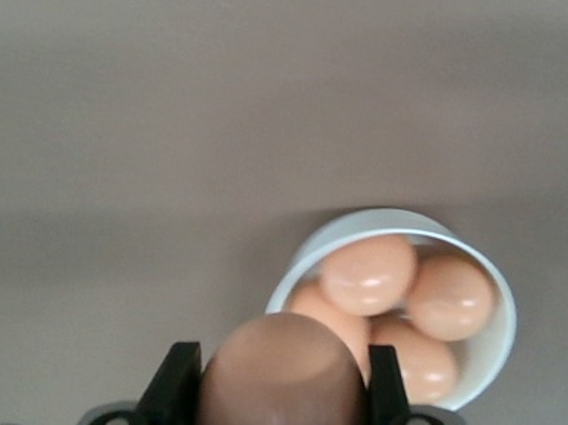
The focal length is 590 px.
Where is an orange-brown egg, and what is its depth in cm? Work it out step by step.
Location: (452, 295)
Endpoints: (436, 338), (468, 260)
Apparent span = sqrt((468 - 436)^2 + (338 - 260)^2) = 84 px
Actual span ≈ 3.9 cm
Distance = focal length * actual span / apparent span = 590 * 3.9 / 84 = 27.4 cm
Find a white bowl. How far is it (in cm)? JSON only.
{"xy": [483, 353], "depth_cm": 29.4}
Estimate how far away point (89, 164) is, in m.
0.290
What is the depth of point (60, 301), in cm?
31.8
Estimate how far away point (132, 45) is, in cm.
27.0
